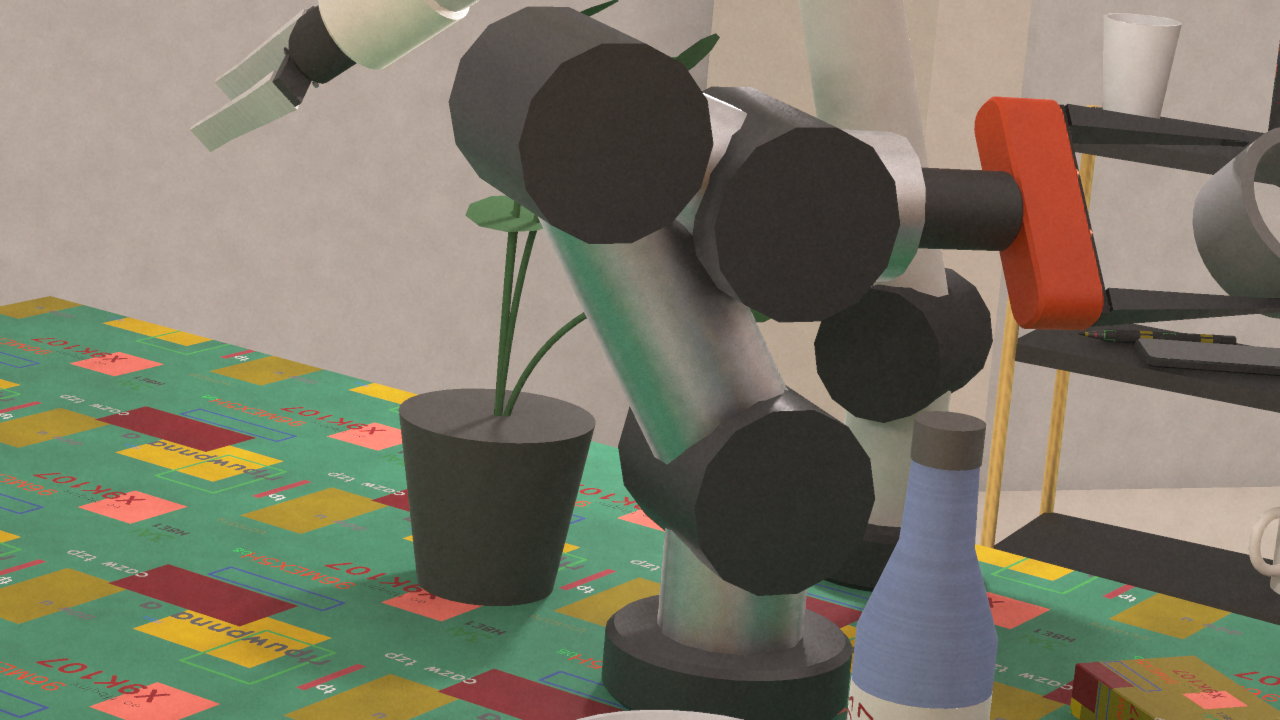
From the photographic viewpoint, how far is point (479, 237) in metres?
4.646

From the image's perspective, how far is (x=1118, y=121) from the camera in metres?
1.677

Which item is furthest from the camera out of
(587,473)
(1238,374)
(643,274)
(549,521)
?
(1238,374)

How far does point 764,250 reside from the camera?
152.5 cm

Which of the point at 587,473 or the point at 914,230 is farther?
the point at 587,473

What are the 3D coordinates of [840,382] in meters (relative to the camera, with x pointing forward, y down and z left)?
(1.824, 0.013, -0.115)

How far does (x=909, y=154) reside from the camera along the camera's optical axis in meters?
1.579

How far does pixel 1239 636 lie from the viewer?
5.947ft

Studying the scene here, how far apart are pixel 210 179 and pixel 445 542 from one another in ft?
9.245

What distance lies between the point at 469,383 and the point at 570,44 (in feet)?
10.564

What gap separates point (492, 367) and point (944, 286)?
2.902 m

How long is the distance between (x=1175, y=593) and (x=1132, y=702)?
1.114 meters

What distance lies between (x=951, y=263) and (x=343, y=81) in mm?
903

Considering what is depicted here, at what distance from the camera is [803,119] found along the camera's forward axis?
5.043ft

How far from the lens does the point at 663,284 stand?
1.541m

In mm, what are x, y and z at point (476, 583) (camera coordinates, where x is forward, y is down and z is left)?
(1754, 123, 90)

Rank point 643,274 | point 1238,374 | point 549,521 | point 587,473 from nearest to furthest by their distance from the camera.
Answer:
point 643,274 < point 549,521 < point 587,473 < point 1238,374

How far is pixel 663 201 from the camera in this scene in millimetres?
1511

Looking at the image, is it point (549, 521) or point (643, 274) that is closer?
point (643, 274)

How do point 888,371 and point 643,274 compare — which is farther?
point 888,371

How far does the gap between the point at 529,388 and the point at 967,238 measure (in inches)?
123.70

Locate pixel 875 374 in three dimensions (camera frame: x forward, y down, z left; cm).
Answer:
(181.3, 0.8, -13.4)

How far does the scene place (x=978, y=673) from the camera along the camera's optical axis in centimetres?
133.2
